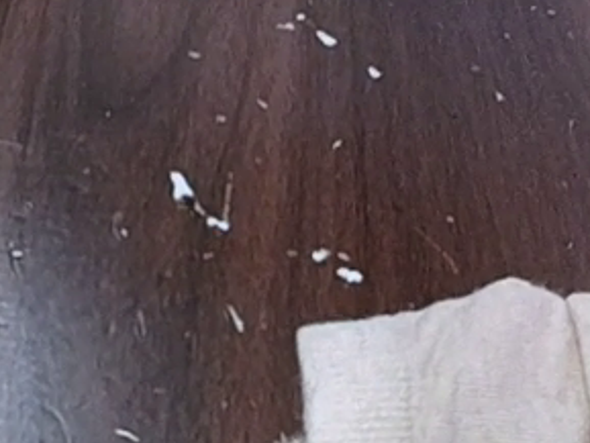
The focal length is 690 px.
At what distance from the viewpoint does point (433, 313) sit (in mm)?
111

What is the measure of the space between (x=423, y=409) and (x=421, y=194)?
5.6cm

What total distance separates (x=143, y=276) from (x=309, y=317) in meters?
0.03

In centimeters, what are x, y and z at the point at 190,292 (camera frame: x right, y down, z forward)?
(-1.9, 1.3, 12.7)

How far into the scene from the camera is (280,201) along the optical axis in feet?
0.46

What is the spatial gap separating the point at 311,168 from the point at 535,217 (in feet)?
0.17

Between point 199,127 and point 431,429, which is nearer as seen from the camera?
point 431,429

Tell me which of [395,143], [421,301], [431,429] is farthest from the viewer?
[395,143]

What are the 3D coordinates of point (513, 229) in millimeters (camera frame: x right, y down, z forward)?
(47, 1, 143)

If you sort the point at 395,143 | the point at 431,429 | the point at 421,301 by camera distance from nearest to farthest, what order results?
1. the point at 431,429
2. the point at 421,301
3. the point at 395,143

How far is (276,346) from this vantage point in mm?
123

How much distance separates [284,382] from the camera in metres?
0.12

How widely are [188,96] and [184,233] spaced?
0.04m

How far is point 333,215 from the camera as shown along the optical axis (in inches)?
5.51

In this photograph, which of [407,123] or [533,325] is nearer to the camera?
[533,325]

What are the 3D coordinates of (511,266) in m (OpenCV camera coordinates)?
(0.045, 0.009, 0.138)

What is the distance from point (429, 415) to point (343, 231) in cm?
4.7

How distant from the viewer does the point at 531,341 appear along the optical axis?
0.11 metres

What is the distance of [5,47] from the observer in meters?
0.16

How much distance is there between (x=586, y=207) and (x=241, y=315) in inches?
3.26

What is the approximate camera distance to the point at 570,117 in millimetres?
165

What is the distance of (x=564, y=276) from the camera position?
0.14 metres
